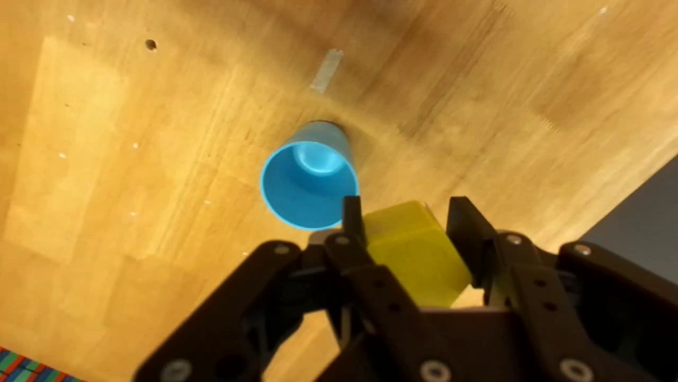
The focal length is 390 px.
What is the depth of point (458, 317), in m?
0.093
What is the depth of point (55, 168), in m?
0.415
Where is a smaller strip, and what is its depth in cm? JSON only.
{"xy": [327, 70], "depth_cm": 34.4}
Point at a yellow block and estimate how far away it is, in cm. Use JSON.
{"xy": [416, 257], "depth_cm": 14.2}
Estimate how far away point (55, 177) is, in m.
0.420
